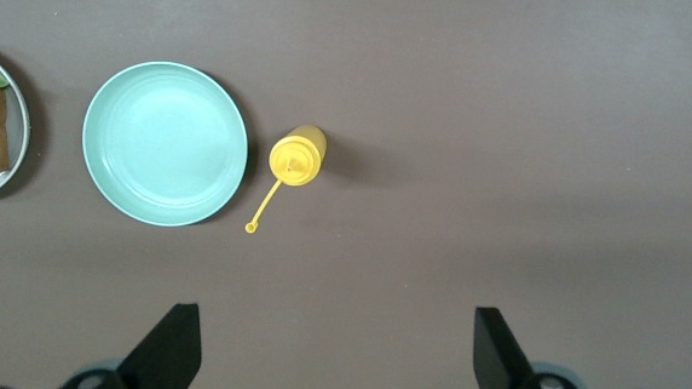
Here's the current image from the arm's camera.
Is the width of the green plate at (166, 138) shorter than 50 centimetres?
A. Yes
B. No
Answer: A.
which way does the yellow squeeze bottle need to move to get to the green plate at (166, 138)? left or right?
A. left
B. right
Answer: A.
